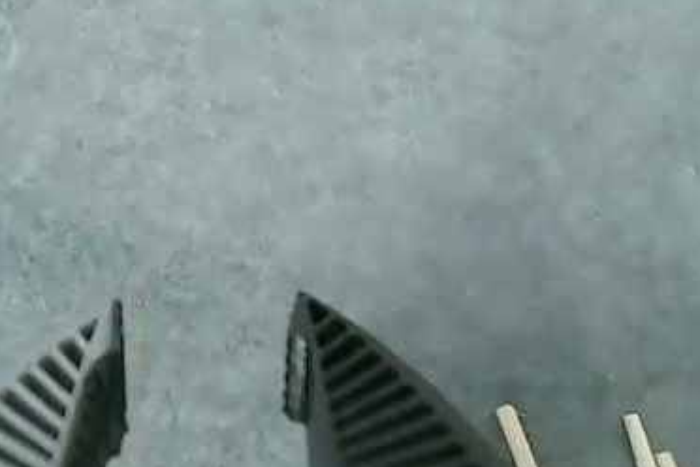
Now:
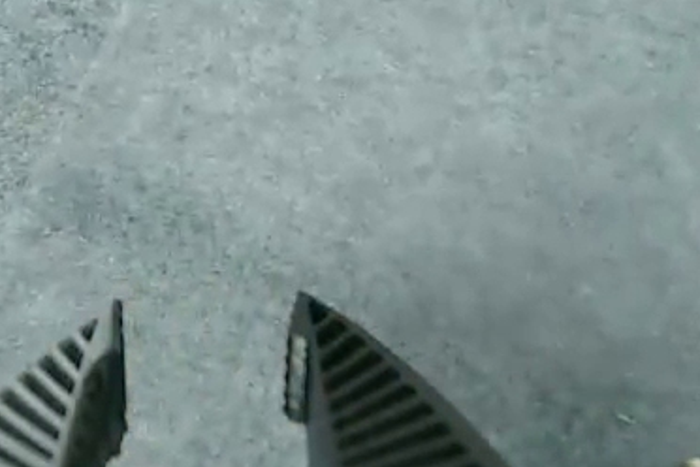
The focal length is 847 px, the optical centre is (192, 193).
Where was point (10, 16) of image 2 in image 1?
out of view
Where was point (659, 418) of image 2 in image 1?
[549, 409]
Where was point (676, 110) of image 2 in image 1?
[545, 113]
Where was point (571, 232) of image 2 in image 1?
[455, 237]
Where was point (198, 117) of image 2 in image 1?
[92, 152]
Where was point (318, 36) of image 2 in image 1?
[205, 65]
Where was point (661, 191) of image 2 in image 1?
[536, 191]
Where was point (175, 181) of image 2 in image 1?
[74, 217]
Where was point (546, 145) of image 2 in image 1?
[427, 156]
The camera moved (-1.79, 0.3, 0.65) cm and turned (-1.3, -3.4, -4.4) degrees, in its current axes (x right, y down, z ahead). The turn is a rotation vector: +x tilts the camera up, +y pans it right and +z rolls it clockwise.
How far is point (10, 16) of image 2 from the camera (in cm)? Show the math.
Same point in image 1: out of view, so can't triangulate
Depth ≈ 30.6 cm
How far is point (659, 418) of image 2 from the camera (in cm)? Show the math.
Same point in image 1: (549, 409)
Lens distortion: small
Without the rotation = (549, 409) rotated by (1.3, 3.4, 4.4) degrees = (590, 423)
Parallax in x = 590 − 659 = -69 px
Pixels from centre = 590 − 192 = 398 px
Depth = (focal length × move right − pixels from centre × move ahead) ÷ parallax = (847 × (-1.79) − 398 × 0.65) ÷ (-69) = (-1516.13 − 258.7) ÷ (-69) = -1774.83 ÷ (-69) = 25.7 cm
